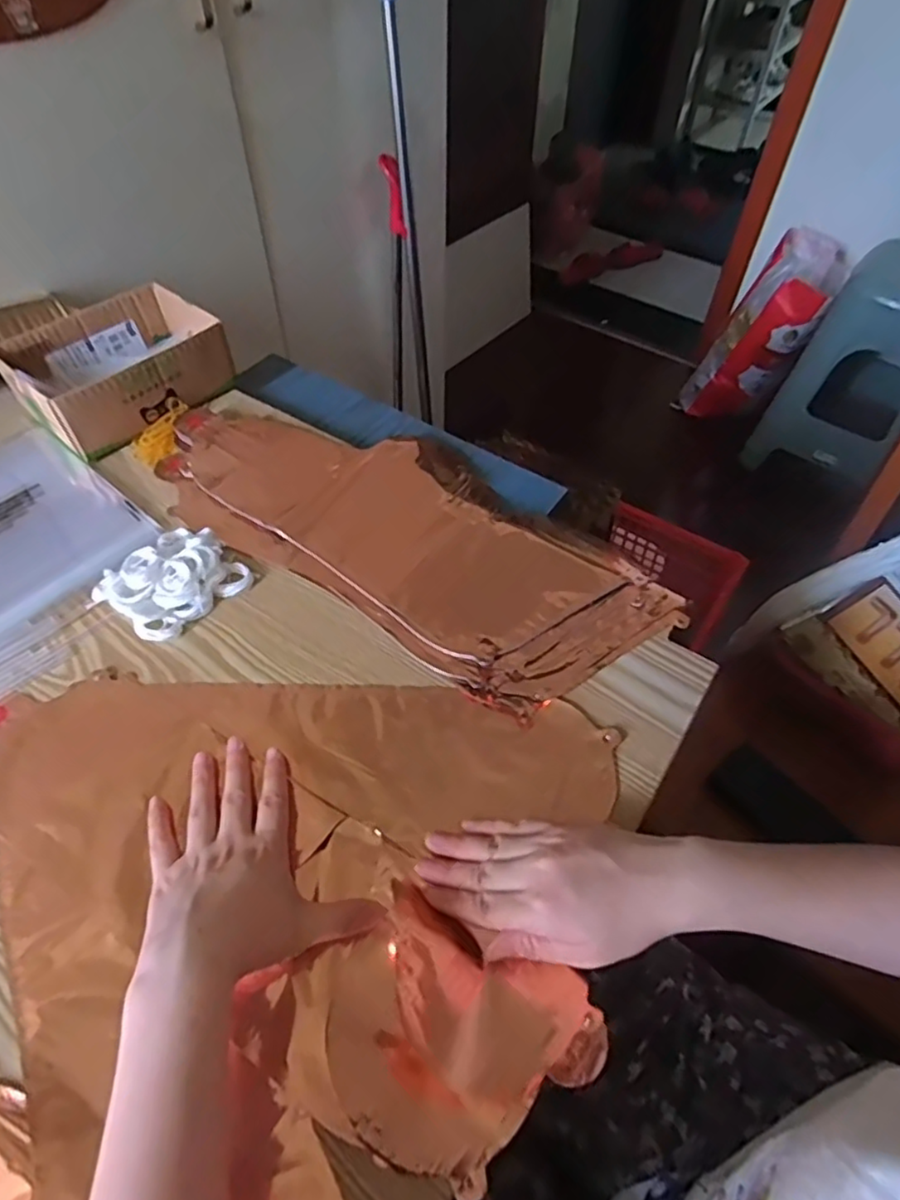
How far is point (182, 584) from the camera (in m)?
0.517
